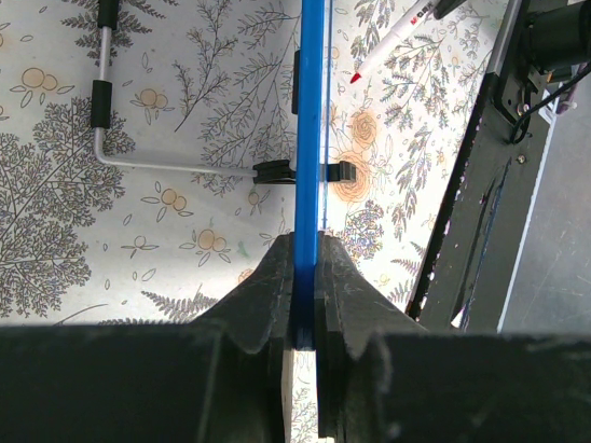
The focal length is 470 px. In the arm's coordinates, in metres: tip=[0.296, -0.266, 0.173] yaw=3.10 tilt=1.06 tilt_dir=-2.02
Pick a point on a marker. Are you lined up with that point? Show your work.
Marker: at (406, 25)
Going straight down, the gripper lands at: (160, 232)
Gap right in the image ≈ 0.096 m
Gap up in the image ≈ 0.114 m
Image right, in the arm's axes = (cos(yaw), sin(yaw)) = (cos(3.10), sin(3.10)) = (-0.999, 0.042)
Image up, in the arm's axes = (-sin(yaw), cos(yaw)) = (-0.042, -0.999)
Move = gap right × image right + gap up × image up = 0.096 × (-0.999, 0.042) + 0.114 × (-0.042, -0.999) = (-0.101, -0.110) m
Target = tip + move = (0.296, -0.266) + (-0.101, -0.110) = (0.195, -0.376) m
Distance to move = √((-0.101)² + (-0.110)²) = 0.149 m
Lined up (within 0.02 m)? 0.149 ≥ 0.02, so no
